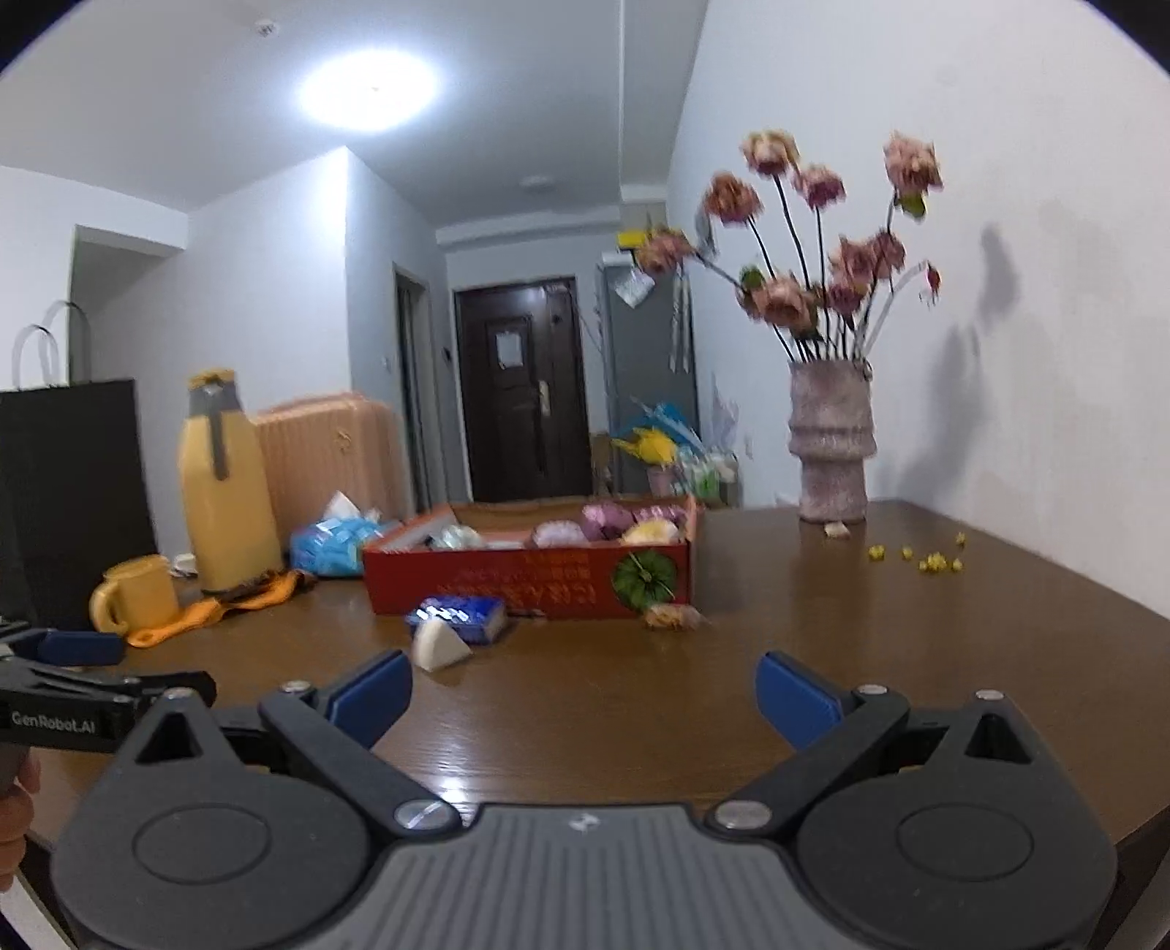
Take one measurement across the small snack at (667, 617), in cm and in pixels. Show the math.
Real size ≈ 4.9 cm
Edge pixels: (643, 617), (701, 617)
Apparent size = 701 - 643 = 58 px
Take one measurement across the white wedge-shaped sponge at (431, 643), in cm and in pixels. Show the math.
Real size ≈ 3.9 cm
Edge pixels: (417, 628), (451, 665)
Apparent size = √((451 - 417)² + (665 - 628)²) = 50 px
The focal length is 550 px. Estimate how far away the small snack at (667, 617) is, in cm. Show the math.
Depth = focal length × real size / apparent size = 550 × 4.9 / 58 = 46.5 cm
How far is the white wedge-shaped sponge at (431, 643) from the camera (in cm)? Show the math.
Depth = focal length × real size / apparent size = 550 × 3.9 / 50 = 42.9 cm
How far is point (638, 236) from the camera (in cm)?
315.8
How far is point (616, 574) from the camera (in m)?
0.467
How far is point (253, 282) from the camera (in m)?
2.648
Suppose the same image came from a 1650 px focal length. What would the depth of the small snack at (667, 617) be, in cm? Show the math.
Depth = focal length × real size / apparent size = 1650 × 4.9 / 58 = 139.4 cm
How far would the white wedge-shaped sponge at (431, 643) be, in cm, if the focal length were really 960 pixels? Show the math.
Depth = focal length × real size / apparent size = 960 × 3.9 / 50 = 74.9 cm
